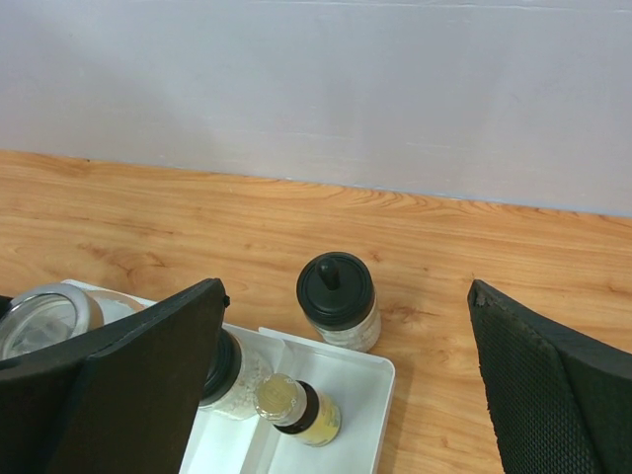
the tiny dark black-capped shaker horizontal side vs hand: left
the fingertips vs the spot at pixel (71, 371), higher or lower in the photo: higher
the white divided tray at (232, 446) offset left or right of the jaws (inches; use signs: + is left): 4.3
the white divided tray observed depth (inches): 15.3
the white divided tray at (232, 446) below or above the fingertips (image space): below
